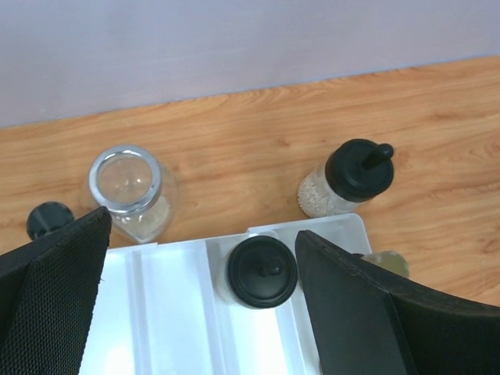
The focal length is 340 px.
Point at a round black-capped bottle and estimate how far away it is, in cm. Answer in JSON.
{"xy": [262, 271], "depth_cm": 28.5}
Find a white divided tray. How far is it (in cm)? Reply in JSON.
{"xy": [162, 337], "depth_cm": 36.7}
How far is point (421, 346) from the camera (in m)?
0.07
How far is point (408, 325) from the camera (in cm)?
6.9
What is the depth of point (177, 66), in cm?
39.8
